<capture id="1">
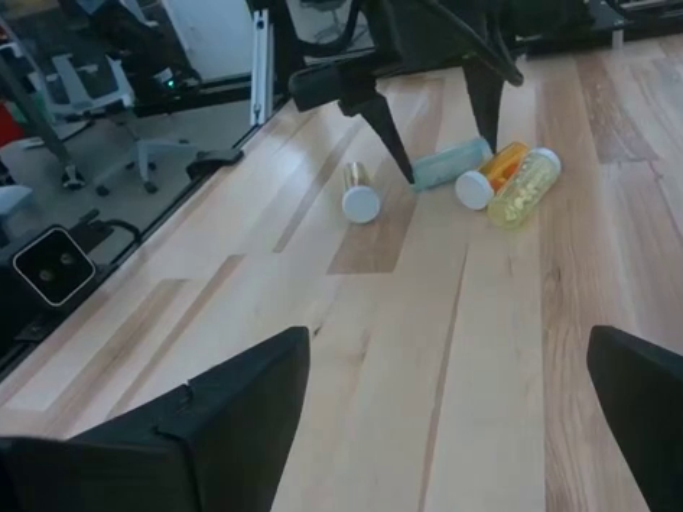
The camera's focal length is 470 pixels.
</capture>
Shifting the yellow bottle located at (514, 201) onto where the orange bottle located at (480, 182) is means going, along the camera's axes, 0.9 in left, 0.5 in up and 0.1 in forward.
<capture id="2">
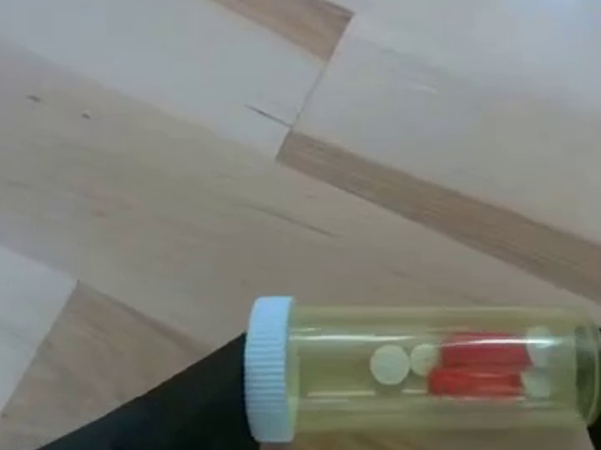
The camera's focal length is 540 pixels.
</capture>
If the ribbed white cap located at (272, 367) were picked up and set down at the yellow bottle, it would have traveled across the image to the right.
